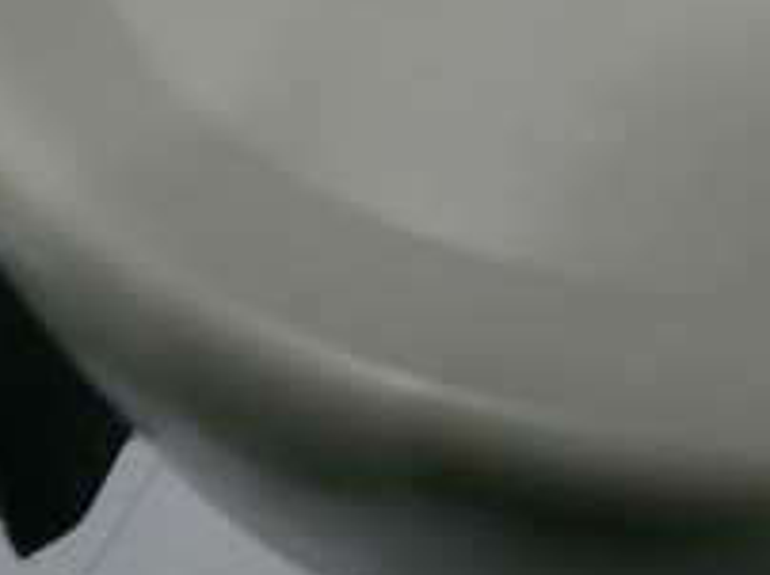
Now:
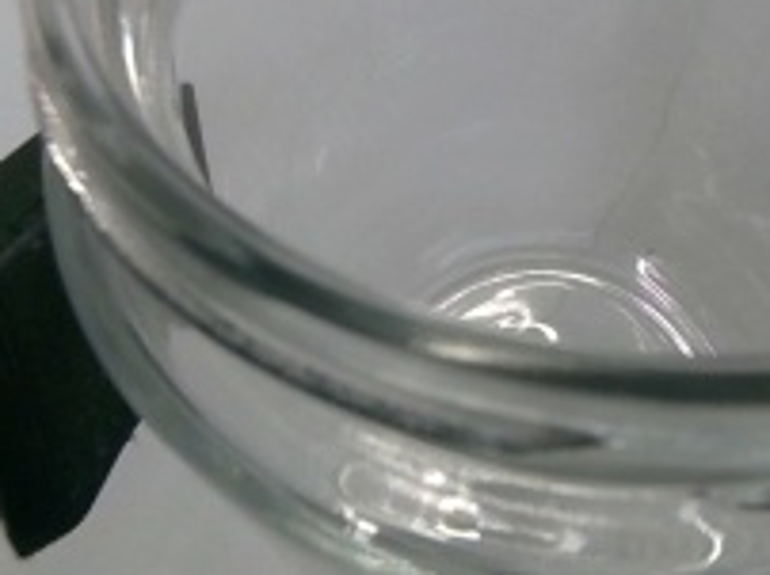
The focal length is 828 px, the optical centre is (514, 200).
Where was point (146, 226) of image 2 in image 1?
moved
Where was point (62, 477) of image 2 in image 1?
on the gripper
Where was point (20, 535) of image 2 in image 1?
on the gripper
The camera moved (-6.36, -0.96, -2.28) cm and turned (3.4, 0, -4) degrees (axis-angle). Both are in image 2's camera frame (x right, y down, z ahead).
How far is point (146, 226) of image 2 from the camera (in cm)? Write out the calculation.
Same point in image 1: it moved, so can't triangulate
Depth: about 7.0 cm
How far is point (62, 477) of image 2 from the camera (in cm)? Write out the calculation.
Same point in image 1: it moves with the camera, so can't triangulate
Depth: about 7.5 cm
